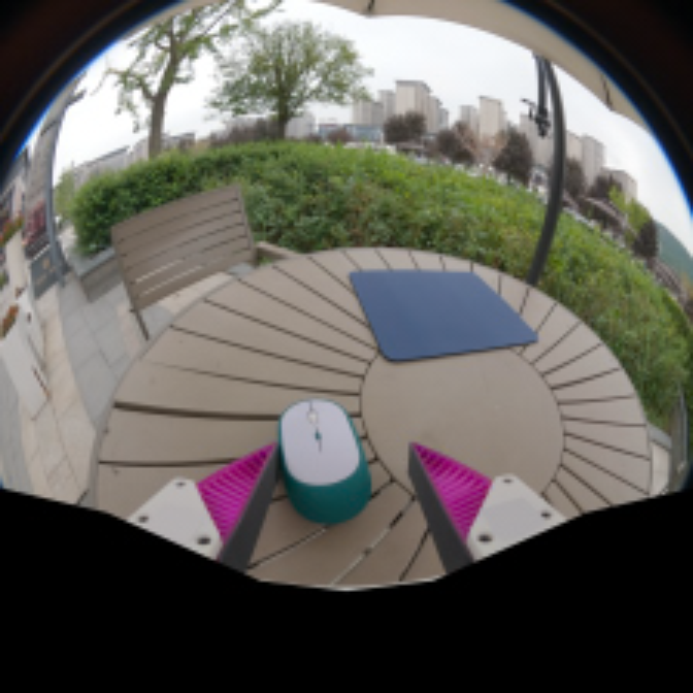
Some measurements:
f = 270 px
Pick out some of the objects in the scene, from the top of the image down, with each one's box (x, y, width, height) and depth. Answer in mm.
wooden slatted chair: [111, 186, 183, 154]; 629 mm
blue mouse pad: [350, 269, 188, 93]; 352 mm

